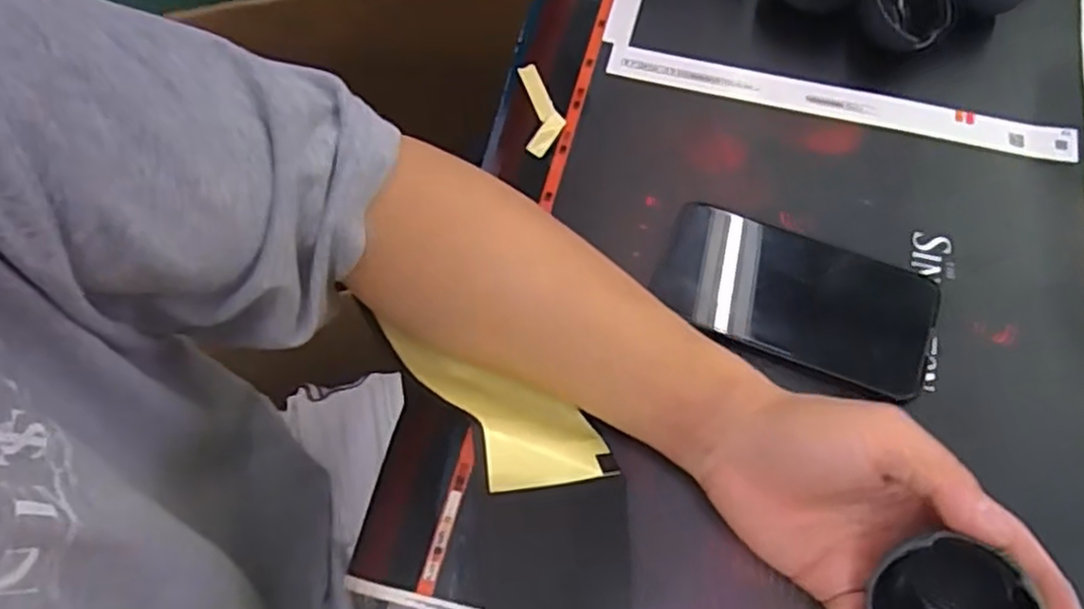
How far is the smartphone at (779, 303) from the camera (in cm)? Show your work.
Edge pixels: (661, 259), (932, 349)
Real size parallel to the image plane ≈ 15.5 cm
Size in the image = sqrt((932 - 661)^2 + (349 - 259)^2) = 286 px
Focal length ≈ 730 px
Distance = focal length * real size / size in the image = 730 * 15.5 / 286 = 39.6 cm
